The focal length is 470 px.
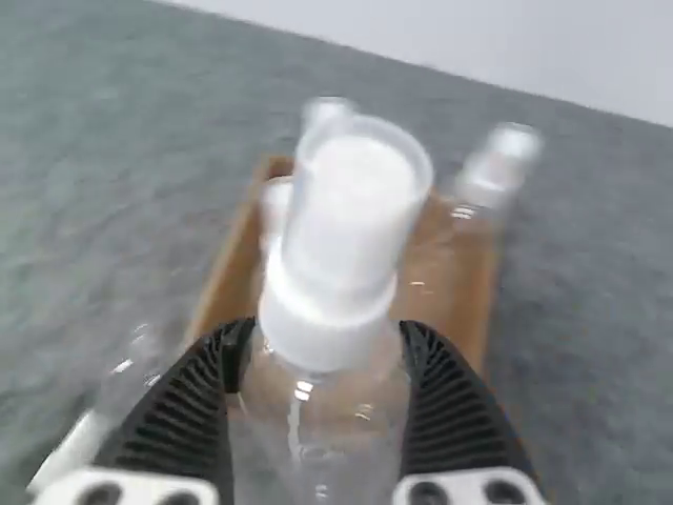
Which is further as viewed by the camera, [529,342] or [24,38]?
[24,38]

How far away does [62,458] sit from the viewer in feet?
0.888

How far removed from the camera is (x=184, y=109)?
450 millimetres

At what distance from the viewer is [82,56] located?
47.3 cm

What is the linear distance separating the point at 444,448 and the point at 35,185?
40.3cm

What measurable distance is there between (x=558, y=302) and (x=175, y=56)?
16.99 inches

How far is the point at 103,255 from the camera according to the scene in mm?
333

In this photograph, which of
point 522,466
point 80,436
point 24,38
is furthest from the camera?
point 24,38

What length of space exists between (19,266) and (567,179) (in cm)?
44.9

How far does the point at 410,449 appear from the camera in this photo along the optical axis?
88mm

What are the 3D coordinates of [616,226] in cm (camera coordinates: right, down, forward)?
(23.6, -2.3, 41.5)

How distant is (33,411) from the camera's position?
276mm

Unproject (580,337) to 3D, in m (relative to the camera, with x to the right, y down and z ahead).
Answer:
(0.174, 0.062, 0.353)

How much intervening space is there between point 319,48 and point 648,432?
1.493 feet

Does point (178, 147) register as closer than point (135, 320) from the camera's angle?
No

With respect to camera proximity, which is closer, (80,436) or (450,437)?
(450,437)

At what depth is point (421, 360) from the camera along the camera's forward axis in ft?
0.373

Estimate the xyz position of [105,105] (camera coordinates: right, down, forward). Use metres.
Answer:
(-0.223, -0.137, 0.442)

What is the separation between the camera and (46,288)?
314 millimetres

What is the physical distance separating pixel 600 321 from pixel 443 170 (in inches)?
7.29

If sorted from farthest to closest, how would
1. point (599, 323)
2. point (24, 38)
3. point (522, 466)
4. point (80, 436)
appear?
point (24, 38), point (599, 323), point (80, 436), point (522, 466)

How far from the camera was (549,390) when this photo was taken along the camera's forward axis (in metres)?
0.328

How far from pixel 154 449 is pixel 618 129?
1.702 ft
